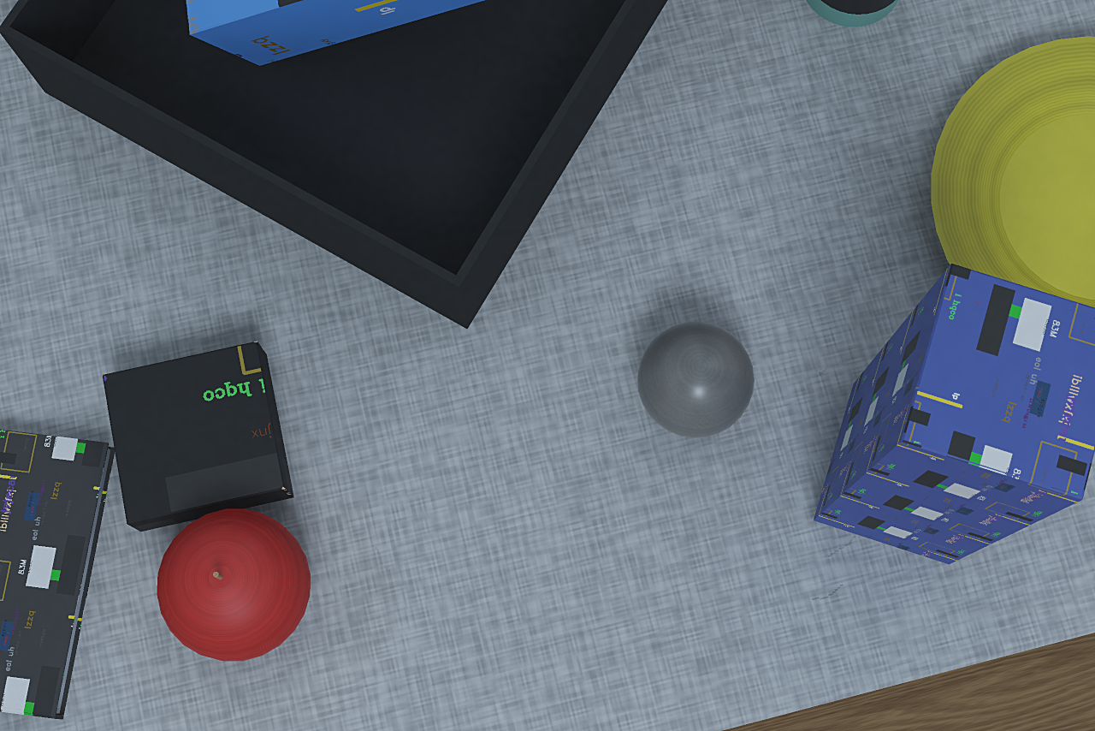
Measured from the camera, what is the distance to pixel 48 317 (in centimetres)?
81.3

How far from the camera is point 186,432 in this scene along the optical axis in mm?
770

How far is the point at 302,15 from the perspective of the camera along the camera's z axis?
2.534ft

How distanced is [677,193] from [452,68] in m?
0.137

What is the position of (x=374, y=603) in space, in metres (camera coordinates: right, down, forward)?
(-0.085, 0.116, 0.778)

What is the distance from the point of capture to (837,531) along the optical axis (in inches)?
30.96

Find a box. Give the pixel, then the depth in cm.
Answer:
[967, 420], 59.2 cm

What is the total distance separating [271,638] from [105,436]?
0.148 m

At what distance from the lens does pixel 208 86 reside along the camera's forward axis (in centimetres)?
84.0

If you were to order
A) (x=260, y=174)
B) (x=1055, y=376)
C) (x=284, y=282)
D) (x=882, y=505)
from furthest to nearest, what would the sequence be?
(x=284, y=282) > (x=260, y=174) > (x=882, y=505) > (x=1055, y=376)

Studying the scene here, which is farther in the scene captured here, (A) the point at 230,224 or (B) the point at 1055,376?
(A) the point at 230,224

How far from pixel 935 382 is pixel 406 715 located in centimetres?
31.7

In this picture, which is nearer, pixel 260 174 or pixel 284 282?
pixel 260 174

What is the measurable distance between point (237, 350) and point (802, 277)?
28.8cm

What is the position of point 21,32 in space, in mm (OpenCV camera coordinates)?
(-259, -164, 783)

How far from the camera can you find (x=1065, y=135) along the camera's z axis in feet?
2.730

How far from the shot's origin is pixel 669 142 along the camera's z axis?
32.90 inches

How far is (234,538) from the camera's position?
2.376 ft
